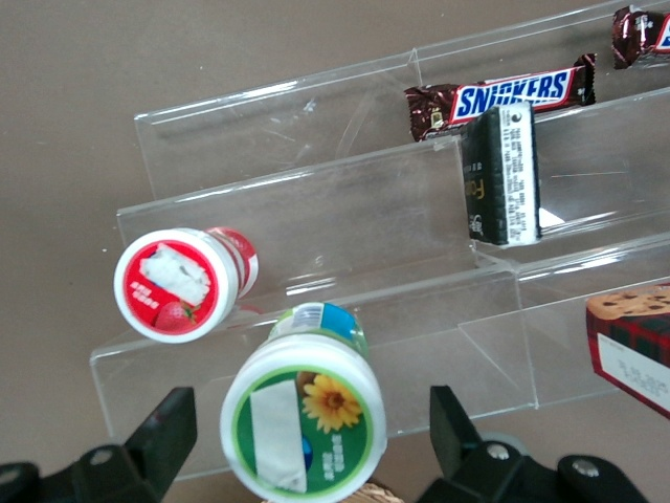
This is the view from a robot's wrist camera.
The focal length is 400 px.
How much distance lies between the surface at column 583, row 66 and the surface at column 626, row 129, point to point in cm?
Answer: The distance is about 7.8 centimetres.
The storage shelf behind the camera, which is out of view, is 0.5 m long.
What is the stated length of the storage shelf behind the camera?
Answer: The storage shelf behind the camera is stated to be 0.5 m long.
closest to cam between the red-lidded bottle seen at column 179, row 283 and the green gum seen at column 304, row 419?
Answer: The green gum is closest.
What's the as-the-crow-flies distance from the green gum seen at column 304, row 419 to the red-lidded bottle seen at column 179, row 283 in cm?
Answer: That's roughly 9.5 centimetres.
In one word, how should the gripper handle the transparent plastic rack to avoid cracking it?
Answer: Gently
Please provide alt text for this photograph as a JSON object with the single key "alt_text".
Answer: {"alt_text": "Packaged snacks and round containers resting on a clear tiered display rack, with dark gripper fingers at the lower edge."}
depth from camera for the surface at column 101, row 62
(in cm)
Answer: Maybe 34.6 centimetres.
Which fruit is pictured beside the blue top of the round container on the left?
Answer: The top of the round container on the left is red rather than blue, and it shows a strawberry.
